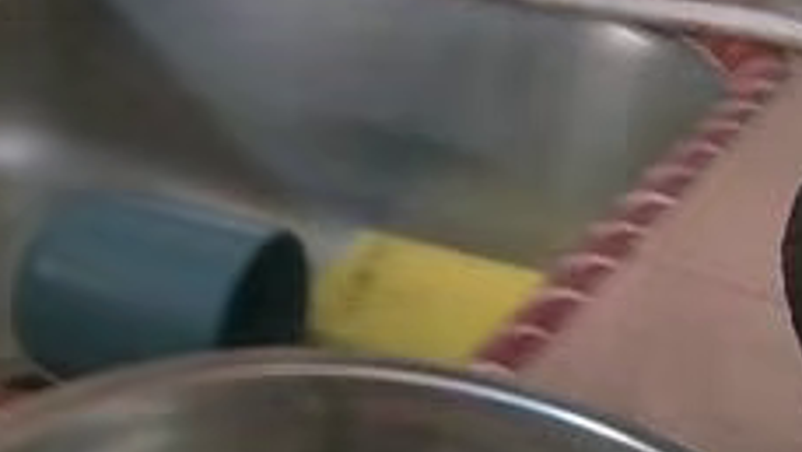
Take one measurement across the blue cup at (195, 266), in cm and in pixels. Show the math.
Actual size ≈ 10.5 cm
Edges: (17, 294), (304, 250)
Size in the image = √((304 − 17)² + (294 − 250)²) = 290 px
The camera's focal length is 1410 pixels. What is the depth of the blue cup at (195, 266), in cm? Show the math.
Depth = focal length × actual size / size in the image = 1410 × 10.5 / 290 = 51.1 cm
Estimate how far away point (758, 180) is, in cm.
36.5
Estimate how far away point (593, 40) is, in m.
0.501
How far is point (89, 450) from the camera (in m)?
0.209
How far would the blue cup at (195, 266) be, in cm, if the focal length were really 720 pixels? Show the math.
Depth = focal length × actual size / size in the image = 720 × 10.5 / 290 = 26.1 cm
